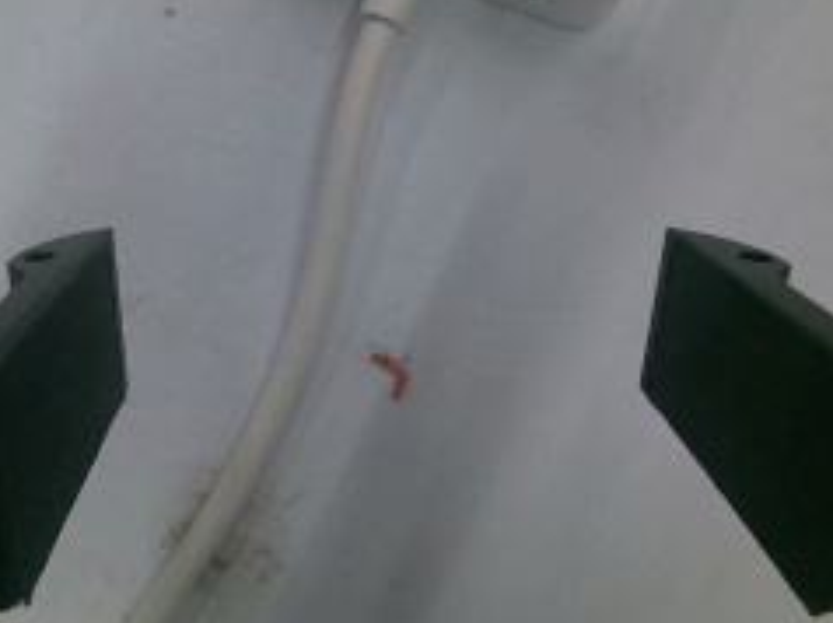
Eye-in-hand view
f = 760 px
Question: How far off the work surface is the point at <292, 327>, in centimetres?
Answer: 0.0 cm

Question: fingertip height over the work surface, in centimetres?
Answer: 5.0 cm

